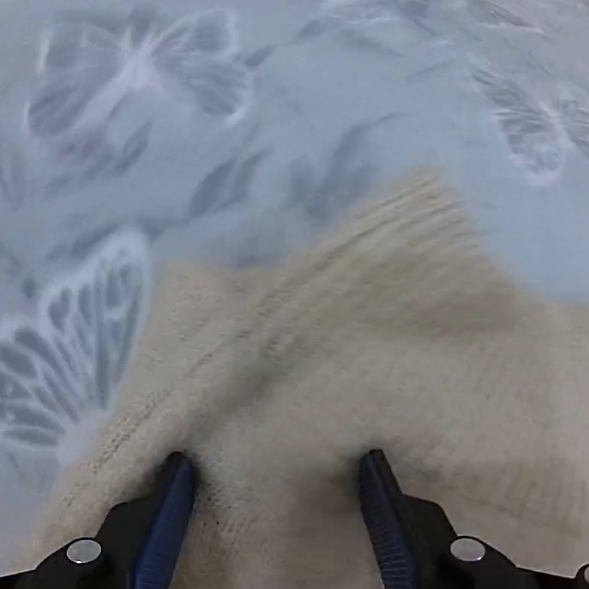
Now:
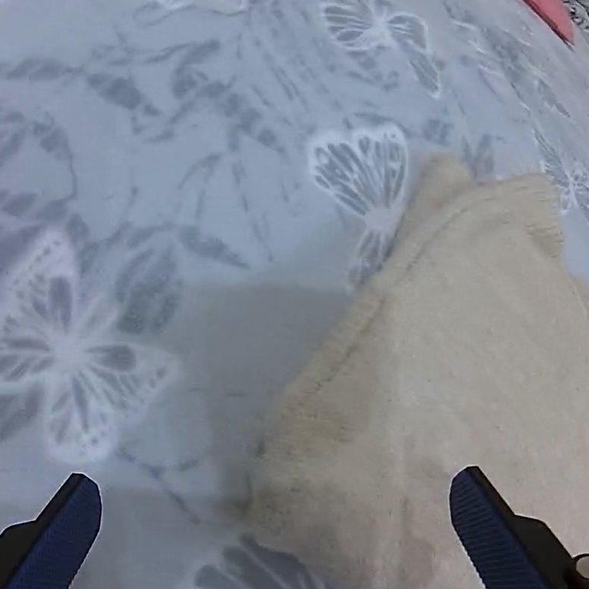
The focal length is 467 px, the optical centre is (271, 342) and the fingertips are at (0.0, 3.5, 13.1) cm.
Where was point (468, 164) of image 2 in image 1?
[302, 209]
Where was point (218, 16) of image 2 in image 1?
out of view
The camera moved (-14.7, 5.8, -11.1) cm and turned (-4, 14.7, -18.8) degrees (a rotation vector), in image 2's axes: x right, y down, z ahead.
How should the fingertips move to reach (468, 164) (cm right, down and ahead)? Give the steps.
Match in image 1: (302, 209)
Lens distortion: too large to triangulate
Depth by eye ≈ 28.4 cm
Right of the camera ≈ 13.6 cm
Down from the camera ≈ -12.2 cm
From the fingertips = (right, down, depth) - fingertips = (13.6, -12.2, 28.4) - (0.0, 3.5, 13.1) = (13.6, -15.7, 15.3) cm
Between the fingers? no
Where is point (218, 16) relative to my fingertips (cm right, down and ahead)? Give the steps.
Match in image 1: out of view, so can't triangulate
Depth by eye ≈ 20.8 cm
Right of the camera ≈ -2.9 cm
Down from the camera ≈ -17.8 cm
From the fingertips = (right, down, depth) - fingertips = (-2.9, -17.8, 20.8) - (0.0, 3.5, 13.1) = (-2.9, -21.3, 7.7) cm
Between the fingers? no
